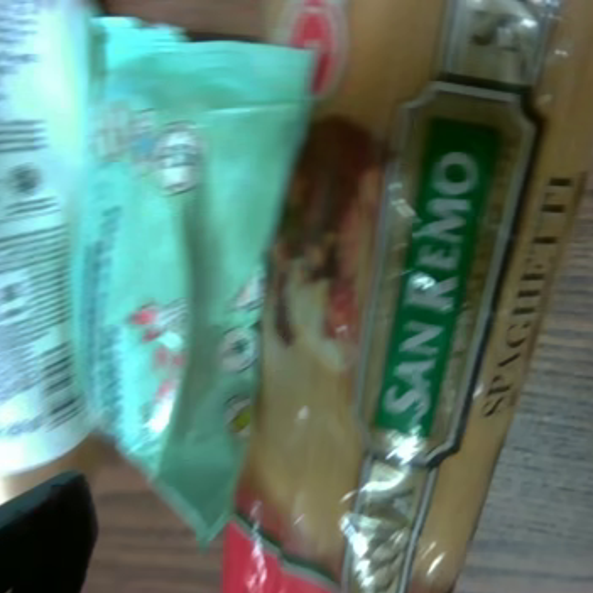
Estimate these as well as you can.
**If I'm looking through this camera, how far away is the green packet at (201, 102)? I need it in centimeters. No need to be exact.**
11 cm

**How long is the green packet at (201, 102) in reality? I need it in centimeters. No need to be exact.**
10 cm

